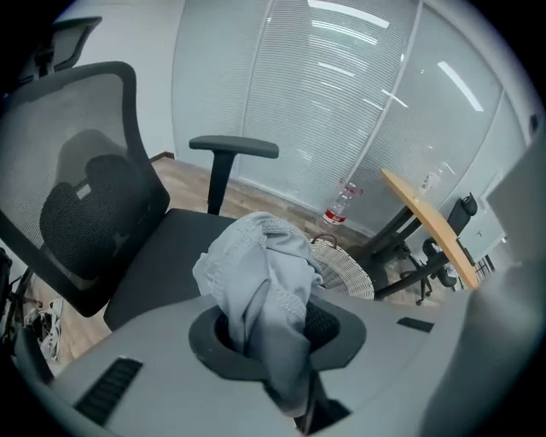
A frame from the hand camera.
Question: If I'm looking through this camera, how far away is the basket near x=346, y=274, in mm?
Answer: 595 mm

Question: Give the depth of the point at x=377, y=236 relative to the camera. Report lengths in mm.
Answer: 768 mm

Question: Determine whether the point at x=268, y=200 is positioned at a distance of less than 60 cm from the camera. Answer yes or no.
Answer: no

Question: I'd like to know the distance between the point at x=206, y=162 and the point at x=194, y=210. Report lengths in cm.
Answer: 79.6 cm

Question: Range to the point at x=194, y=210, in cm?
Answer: 102.0 cm

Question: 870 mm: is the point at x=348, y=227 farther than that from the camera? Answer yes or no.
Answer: yes

